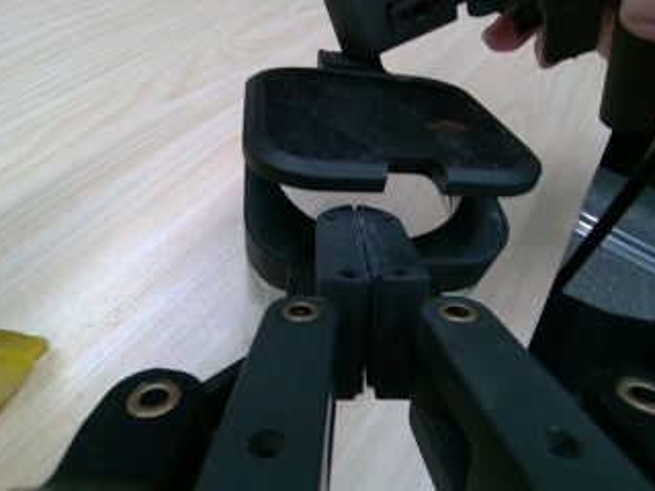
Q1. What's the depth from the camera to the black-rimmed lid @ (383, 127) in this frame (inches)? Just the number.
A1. 5.1

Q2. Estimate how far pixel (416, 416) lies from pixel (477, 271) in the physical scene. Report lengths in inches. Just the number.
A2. 2.6

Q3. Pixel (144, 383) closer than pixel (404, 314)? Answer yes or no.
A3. Yes.

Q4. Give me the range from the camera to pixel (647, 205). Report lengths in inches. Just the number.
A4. 48.4

